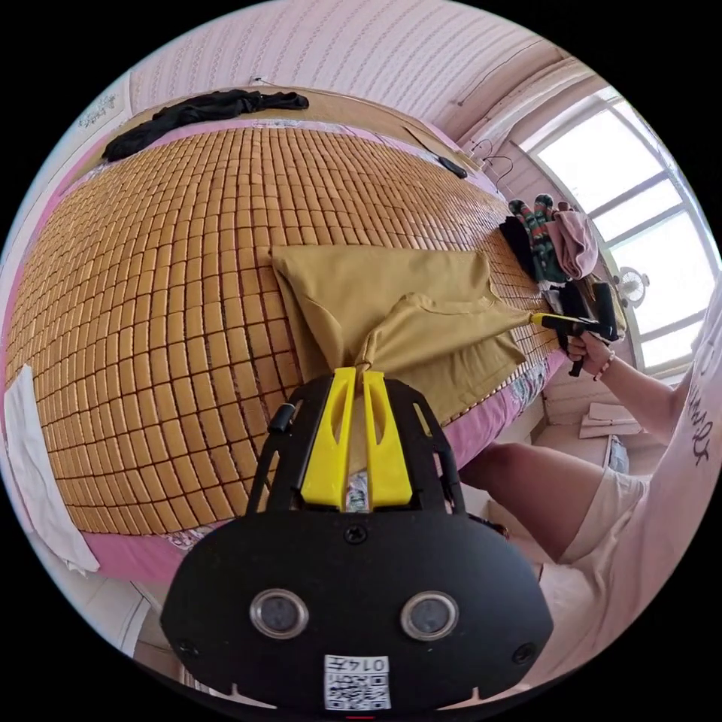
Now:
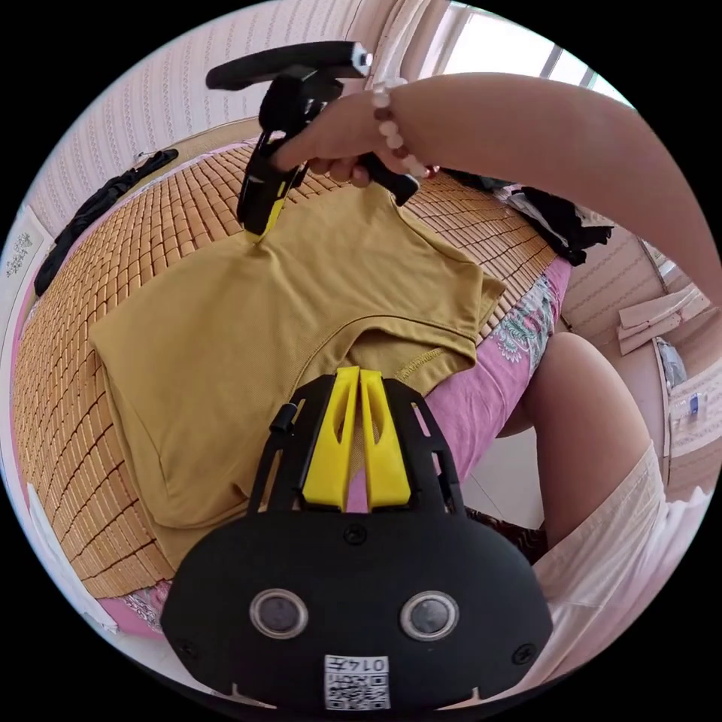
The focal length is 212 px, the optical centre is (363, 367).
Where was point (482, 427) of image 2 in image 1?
[494, 429]
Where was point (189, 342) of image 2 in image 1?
[381, 321]
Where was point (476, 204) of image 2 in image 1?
[525, 292]
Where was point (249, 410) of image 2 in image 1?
[415, 380]
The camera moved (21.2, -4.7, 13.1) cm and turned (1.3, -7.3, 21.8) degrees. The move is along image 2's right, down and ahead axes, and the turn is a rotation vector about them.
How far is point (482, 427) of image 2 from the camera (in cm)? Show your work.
Same point in image 1: (494, 429)
Lens distortion: too large to triangulate
Depth by eye: about 20.4 cm
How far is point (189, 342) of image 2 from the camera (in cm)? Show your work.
Same point in image 1: (381, 321)
Lens distortion: too large to triangulate
Depth by eye: about 16.9 cm
